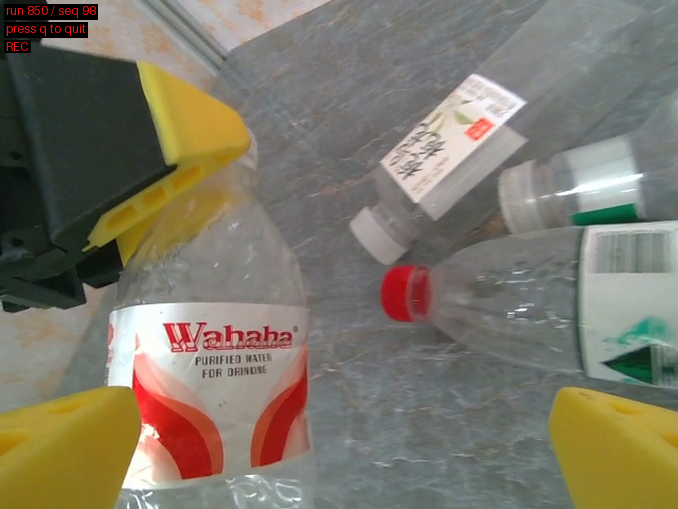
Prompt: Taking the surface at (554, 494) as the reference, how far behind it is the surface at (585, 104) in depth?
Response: 4.7 cm

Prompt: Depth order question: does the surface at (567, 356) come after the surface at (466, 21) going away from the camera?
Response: No

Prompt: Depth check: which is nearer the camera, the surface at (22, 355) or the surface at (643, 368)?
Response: The surface at (643, 368)

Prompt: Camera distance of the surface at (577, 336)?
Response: 15.8 cm

